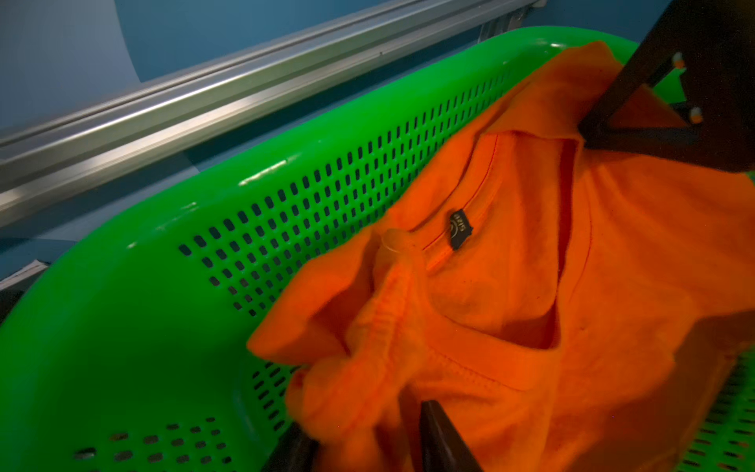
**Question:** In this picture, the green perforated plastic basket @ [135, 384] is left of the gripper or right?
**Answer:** left

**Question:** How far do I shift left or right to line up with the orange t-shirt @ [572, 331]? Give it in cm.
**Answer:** 11.4cm to the right

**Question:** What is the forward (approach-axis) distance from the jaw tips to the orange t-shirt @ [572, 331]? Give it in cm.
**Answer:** around 5.3cm

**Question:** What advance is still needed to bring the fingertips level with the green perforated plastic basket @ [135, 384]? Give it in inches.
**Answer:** around 0.5in

